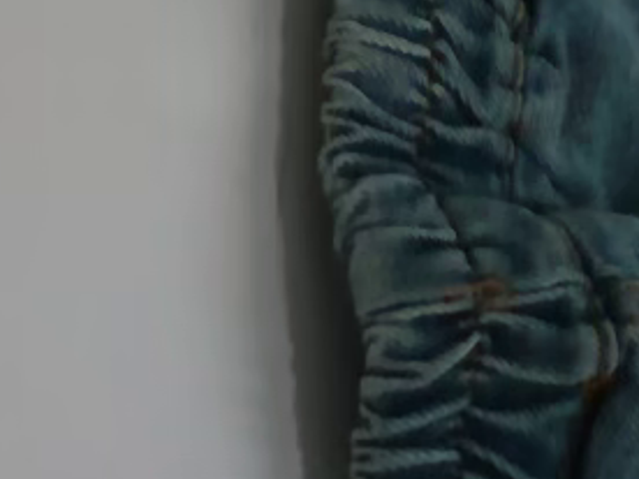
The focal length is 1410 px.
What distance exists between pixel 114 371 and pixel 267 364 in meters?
0.030

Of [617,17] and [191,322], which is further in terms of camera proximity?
[617,17]

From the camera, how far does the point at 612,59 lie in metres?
0.254

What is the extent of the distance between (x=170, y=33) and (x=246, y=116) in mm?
18

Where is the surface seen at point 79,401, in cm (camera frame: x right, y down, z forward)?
(-3.0, 2.1, 17.7)

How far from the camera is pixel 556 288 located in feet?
0.713

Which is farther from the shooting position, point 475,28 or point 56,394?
point 475,28

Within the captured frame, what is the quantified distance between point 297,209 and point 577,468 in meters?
0.059

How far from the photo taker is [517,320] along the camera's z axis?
8.33 inches

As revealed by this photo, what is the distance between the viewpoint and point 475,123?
0.232 meters

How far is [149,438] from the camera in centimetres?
18.5

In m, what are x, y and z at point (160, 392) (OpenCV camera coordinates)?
(-0.021, 0.021, 0.188)

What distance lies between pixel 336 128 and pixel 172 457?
0.183ft

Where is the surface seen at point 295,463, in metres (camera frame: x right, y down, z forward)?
(-0.004, 0.033, 0.206)

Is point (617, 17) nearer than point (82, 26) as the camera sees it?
No

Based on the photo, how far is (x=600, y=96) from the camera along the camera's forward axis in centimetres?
25.1

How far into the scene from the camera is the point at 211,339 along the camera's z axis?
0.649 feet

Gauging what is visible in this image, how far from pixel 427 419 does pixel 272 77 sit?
0.059 metres

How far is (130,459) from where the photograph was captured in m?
0.182

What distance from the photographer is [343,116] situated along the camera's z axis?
8.31 inches
